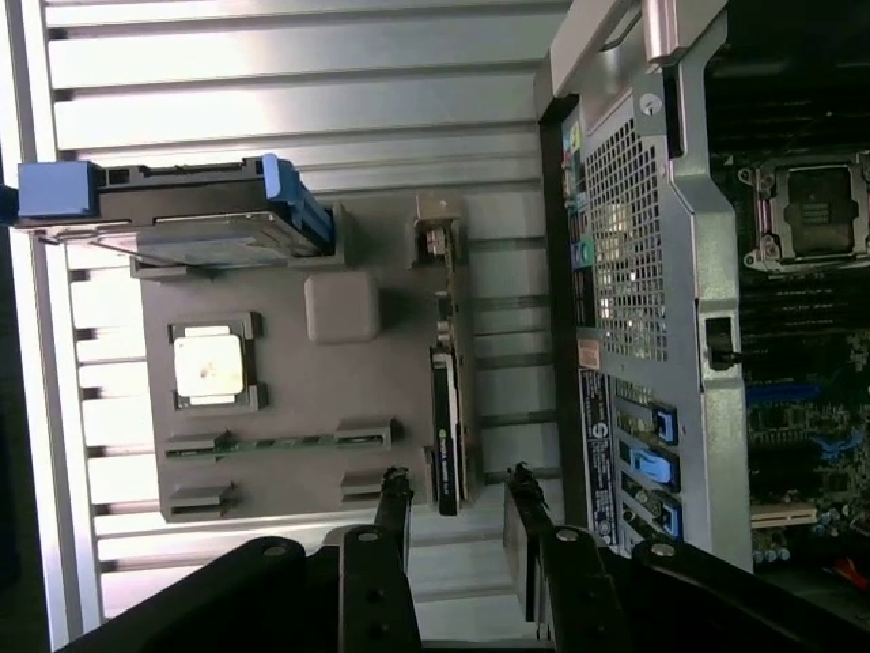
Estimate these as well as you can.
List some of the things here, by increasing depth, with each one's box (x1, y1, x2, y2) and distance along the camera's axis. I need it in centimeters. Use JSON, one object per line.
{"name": "CPU processor", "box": [169, 313, 265, 414], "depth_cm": 33.7}
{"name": "computer motherboard", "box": [714, 152, 870, 589], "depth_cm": 35.2}

